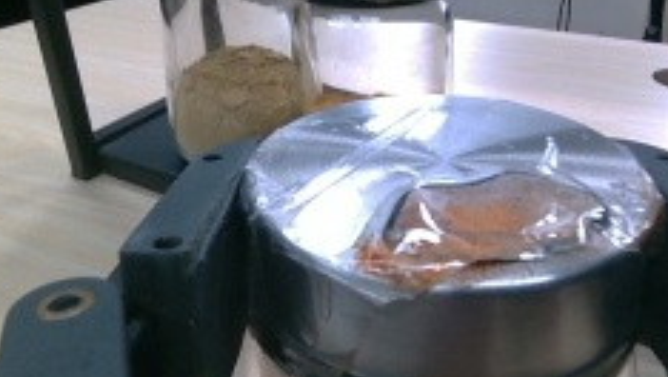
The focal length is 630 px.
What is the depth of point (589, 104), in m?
0.447
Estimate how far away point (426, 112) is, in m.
0.113
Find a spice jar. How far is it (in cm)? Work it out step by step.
Location: (458, 218)
Edges: (252, 292), (638, 292)
Size in the image = 638 - 252 = 386 px
Physical size ≈ 4.7 cm
Distance from the camera = focal length * physical size / size in the image = 630 * 4.7 / 386 = 7.7 cm
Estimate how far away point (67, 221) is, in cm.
31.5
